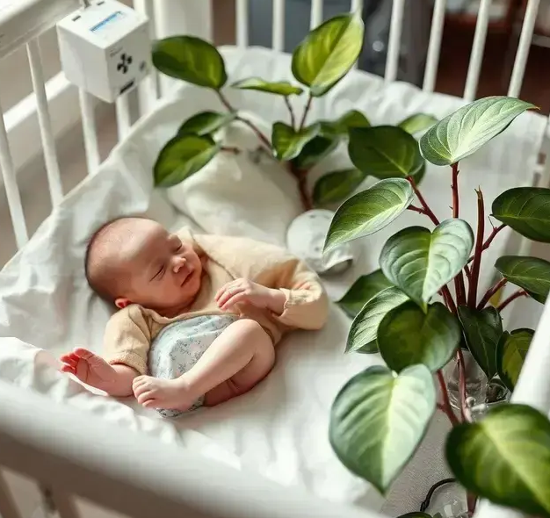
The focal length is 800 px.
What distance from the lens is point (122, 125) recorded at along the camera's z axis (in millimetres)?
1312

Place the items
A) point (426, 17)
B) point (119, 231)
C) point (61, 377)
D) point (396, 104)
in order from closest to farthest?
1. point (61, 377)
2. point (119, 231)
3. point (396, 104)
4. point (426, 17)

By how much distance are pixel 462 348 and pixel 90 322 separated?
49 cm

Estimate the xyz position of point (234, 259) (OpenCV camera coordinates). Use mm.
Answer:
(-56, 1, 1102)

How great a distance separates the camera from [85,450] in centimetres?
52

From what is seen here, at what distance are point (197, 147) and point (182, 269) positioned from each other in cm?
21

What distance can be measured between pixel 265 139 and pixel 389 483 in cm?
81

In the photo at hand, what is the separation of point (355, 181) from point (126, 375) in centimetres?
47

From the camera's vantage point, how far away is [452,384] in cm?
103

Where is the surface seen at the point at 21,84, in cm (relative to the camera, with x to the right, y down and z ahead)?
(-49, -34, 154)

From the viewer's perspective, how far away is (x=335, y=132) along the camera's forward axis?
3.90 ft

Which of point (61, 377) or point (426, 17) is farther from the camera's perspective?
point (426, 17)

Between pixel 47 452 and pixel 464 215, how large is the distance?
0.81 m

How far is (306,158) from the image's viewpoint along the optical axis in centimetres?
123

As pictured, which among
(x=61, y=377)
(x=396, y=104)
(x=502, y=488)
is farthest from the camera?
(x=396, y=104)

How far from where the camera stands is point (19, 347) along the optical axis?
0.91 metres

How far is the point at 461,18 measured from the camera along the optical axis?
220cm

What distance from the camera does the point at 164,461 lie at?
0.51 m

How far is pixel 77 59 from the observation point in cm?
111

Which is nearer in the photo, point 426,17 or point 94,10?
point 94,10

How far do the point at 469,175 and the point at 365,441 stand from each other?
0.73 m

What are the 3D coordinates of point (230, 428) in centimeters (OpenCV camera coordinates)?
(-5, 20, 94)

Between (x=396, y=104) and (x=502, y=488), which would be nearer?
(x=502, y=488)
